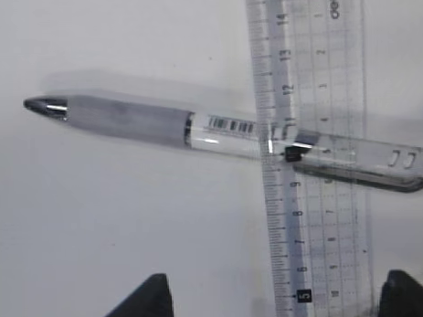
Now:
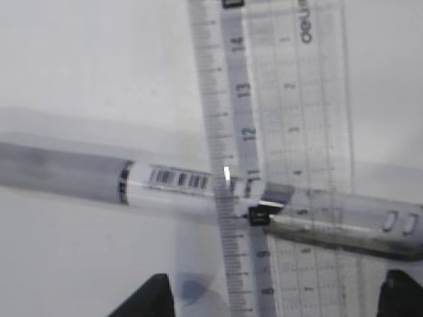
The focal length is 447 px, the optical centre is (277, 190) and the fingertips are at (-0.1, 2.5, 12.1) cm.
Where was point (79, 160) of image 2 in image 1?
[152, 110]
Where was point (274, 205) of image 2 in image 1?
[304, 146]
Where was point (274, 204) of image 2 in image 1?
[304, 145]
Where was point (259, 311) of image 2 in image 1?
[290, 228]
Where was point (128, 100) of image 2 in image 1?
[191, 62]
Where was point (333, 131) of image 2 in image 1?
[352, 87]
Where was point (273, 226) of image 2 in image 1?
[303, 162]
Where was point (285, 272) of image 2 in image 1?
[311, 198]
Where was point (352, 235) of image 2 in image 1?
[364, 169]
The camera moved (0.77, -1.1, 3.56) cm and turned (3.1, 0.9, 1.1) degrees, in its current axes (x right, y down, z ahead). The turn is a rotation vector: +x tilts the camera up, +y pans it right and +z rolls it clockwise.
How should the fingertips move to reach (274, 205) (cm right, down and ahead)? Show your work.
In image 1: (304, 146)
Lens distortion: small
Without the rotation = (304, 146) rotated by (-3.1, -0.9, -1.1) degrees = (296, 170)
Shift in y = 170 - 205 = -35 px
Pixels from centre = 170 - 190 = -20 px
Depth = (focal length · move down - pixels from centre · move ahead) / shift = (447 · (-1.1) - (-20) · 3.56) / (-35) = (-491.7 - (-71.2)) / (-35) = -420.5 / (-35) = 12.0 cm
Right of the camera = (x - centre x) · depth / focal length = (274 - 277) · 12.0 / 447 = -0.1 cm
Down from the camera = (y - centre y) · depth / focal length = (205 - 190) · 12.0 / 447 = 0.4 cm
From the fingertips = (right, down, depth) - fingertips = (-0.1, 0.4, 12.0) - (-0.1, 2.5, 12.1) = (0.0, -2.1, -0.1) cm
Between the fingers? no
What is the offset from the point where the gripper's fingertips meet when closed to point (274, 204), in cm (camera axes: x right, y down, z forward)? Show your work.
In image 1: (304, 145)
Lens distortion: small
Without the rotation = (304, 145) rotated by (-3.1, -0.9, -1.1) degrees = (296, 169)
Shift in y = 169 - 204 = -35 px
Pixels from centre = 169 - 190 = -21 px
Depth = (focal length · move down - pixels from centre · move ahead) / shift = (447 · (-1.1) - (-21) · 3.56) / (-35) = (-491.7 - (-74.76)) / (-35) = -416.94 / (-35) = 11.9 cm
Right of the camera = (x - centre x) · depth / focal length = (274 - 277) · 11.9 / 447 = -0.1 cm
Down from the camera = (y - centre y) · depth / focal length = (204 - 190) · 11.9 / 447 = 0.4 cm
From the fingertips = (right, down, depth) - fingertips = (-0.1, 0.4, 11.9) - (-0.1, 2.5, 12.1) = (0.0, -2.1, -0.2) cm
Between the fingers? no
